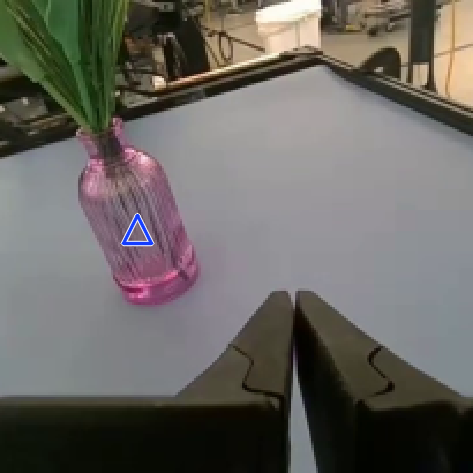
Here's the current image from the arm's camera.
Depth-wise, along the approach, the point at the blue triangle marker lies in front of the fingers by 17.3 cm.
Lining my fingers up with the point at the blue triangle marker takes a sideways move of 8.9 cm to the left.
